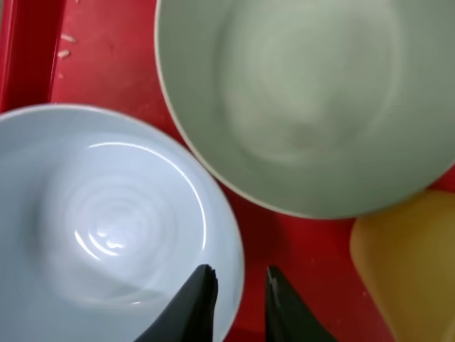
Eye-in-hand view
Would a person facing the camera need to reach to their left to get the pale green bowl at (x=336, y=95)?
yes
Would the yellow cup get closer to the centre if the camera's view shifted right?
yes
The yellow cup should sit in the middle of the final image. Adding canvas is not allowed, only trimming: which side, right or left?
left
